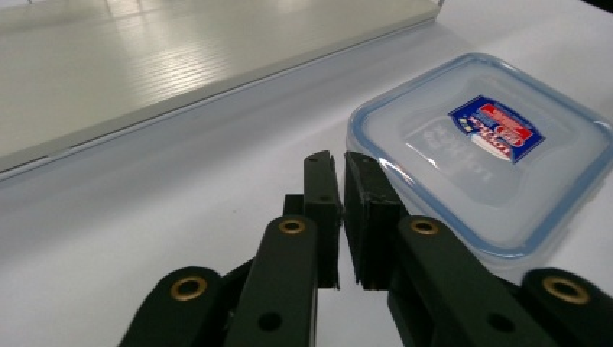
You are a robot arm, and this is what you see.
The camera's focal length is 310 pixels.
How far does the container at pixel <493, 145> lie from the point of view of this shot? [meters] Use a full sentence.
In this image, the depth of the container at pixel <493, 145> is roughly 0.135 m.
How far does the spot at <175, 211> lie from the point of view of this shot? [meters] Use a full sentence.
In this image, the depth of the spot at <175, 211> is roughly 0.160 m.
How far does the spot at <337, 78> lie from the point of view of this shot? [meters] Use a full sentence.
In this image, the depth of the spot at <337, 78> is roughly 0.241 m.
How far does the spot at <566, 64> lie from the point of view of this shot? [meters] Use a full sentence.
In this image, the depth of the spot at <566, 64> is roughly 0.288 m.
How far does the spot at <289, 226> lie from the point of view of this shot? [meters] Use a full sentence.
In this image, the depth of the spot at <289, 226> is roughly 0.076 m.
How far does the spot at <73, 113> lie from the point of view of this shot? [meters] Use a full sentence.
In this image, the depth of the spot at <73, 113> is roughly 0.171 m.
